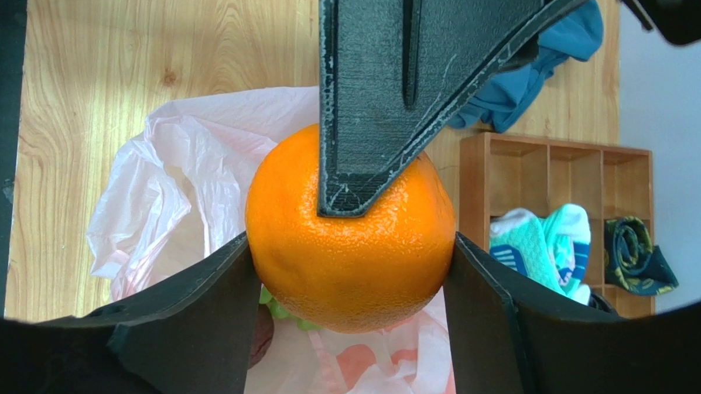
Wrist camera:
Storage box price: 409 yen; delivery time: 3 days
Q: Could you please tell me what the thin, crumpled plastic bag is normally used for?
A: It is normally used for carrying things such as groceries.
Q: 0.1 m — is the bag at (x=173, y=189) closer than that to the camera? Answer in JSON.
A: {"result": false}
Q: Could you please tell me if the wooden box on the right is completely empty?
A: No, there are some fabric items in it.
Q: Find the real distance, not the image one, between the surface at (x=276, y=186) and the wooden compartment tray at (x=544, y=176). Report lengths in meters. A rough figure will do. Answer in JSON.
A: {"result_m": 0.41}
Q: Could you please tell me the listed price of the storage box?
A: The listed price of the storage box is 409 yen.
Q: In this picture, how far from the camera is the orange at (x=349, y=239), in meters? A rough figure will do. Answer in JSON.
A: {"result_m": 0.11}
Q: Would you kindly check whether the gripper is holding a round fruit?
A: Yes, the gripper is holding a round orange fruit.
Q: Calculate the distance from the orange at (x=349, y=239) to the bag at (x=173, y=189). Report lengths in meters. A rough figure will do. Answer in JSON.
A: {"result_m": 0.13}
